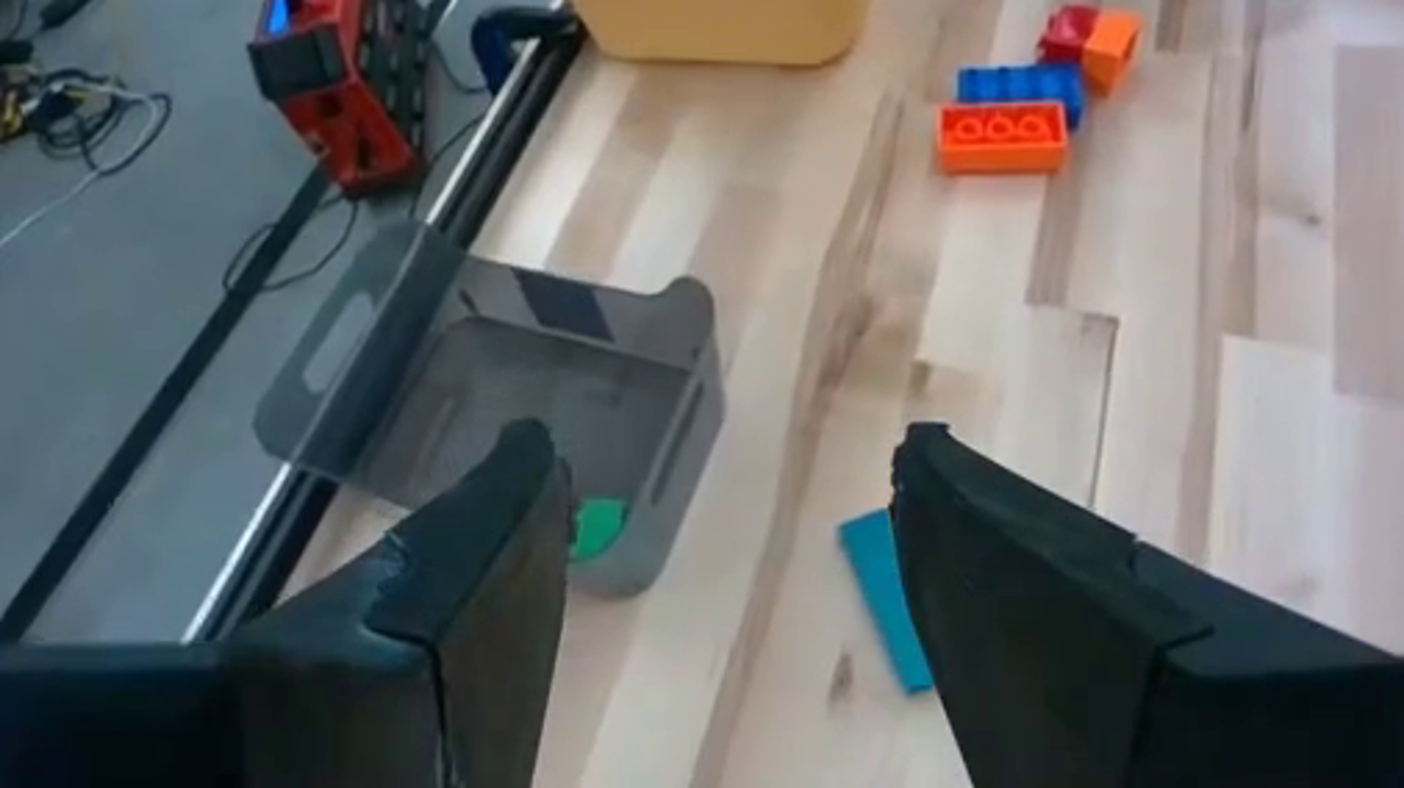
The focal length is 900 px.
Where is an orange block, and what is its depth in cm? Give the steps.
Position in the image: (997, 134)
Endpoints: (936, 140), (1066, 136)
Size in pixels = √((1066 − 936)² + (140 − 136)²) = 130 px
True size ≈ 6.7 cm
Depth = focal length × true size ÷ size in pixels = 900 × 6.7 ÷ 130 = 46.4 cm
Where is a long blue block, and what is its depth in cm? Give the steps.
Position in the image: (869, 542)
Endpoints: (861, 518), (908, 692)
Size in pixels = √((908 − 861)² + (692 − 518)²) = 180 px
True size ≈ 7.1 cm
Depth = focal length × true size ÷ size in pixels = 900 × 7.1 ÷ 180 = 35.5 cm
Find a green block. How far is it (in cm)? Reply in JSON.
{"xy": [597, 509], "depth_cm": 40.1}
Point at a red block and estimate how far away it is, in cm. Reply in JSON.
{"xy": [1072, 20], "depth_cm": 49.7}
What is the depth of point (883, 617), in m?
0.37
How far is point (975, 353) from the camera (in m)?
0.44
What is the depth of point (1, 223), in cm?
216.6
